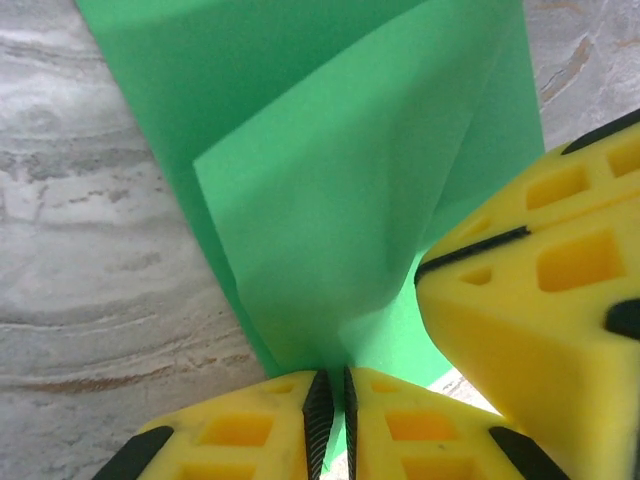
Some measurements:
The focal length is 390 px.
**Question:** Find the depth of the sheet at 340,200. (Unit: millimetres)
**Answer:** ~83 mm

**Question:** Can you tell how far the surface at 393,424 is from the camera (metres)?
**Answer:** ~0.068 m

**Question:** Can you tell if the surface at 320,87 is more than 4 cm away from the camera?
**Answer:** yep

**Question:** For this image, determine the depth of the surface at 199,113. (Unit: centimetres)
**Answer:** ~6.9 cm

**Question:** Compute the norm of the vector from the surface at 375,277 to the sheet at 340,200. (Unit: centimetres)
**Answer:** ~2.1 cm

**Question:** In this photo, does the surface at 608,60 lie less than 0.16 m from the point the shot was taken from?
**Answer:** yep

